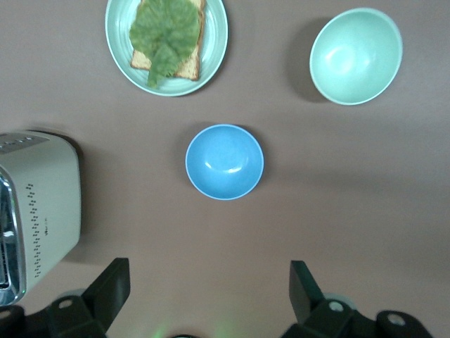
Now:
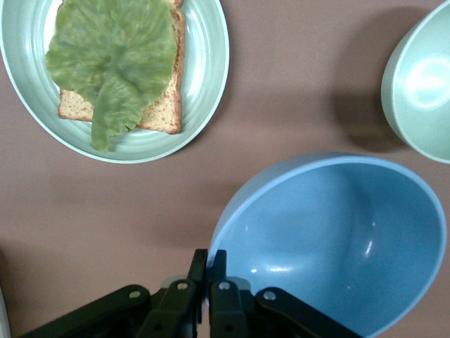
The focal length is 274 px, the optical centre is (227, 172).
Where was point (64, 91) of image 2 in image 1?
[135, 51]
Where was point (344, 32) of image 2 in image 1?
[294, 29]
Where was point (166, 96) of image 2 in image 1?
[192, 58]
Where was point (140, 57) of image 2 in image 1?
[179, 35]
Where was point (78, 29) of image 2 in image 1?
[147, 18]
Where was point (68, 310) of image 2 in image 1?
[117, 194]
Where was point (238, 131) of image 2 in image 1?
[230, 83]
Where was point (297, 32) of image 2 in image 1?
[267, 27]
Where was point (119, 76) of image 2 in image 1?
[168, 44]
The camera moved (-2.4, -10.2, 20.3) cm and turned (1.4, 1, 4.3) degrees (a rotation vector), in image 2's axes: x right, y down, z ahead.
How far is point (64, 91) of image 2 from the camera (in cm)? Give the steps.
Match in image 1: (135, 51)
Lens distortion: small
Without the rotation = (135, 51) rotated by (-1.4, -1, -4.3) degrees = (122, 66)
Disparity in x = 122 - 64 = 58 px
Pixels from centre = 122 - 227 = -105 px
Depth = (focal length * move right - pixels from centre * move ahead) / disparity = (274 * (-2.4) - (-105) * 20.3) / 58 = (-657.6 - (-2131.5)) / 58 = 1473.9 / 58 = 25.4 cm
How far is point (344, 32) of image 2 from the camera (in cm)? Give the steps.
Match in image 1: (294, 29)
Lens distortion: small
Without the rotation = (294, 29) rotated by (-1.4, -1, -4.3) degrees = (278, 34)
Disparity in x = 278 - 344 = -66 px
Pixels from centre = 278 - 227 = 51 px
Depth = (focal length * move right - pixels from centre * move ahead) / disparity = (274 * (-2.4) - 51 * 20.3) / (-66) = (-657.6 - 1035.3) / (-66) = -1692.9 / (-66) = 25.7 cm
